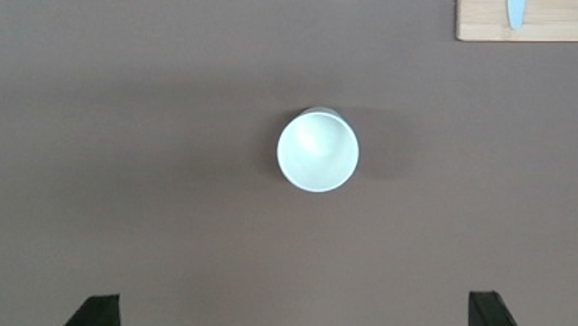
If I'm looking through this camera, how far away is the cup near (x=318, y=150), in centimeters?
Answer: I'd estimate 59.6 centimeters.
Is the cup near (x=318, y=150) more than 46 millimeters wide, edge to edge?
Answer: yep
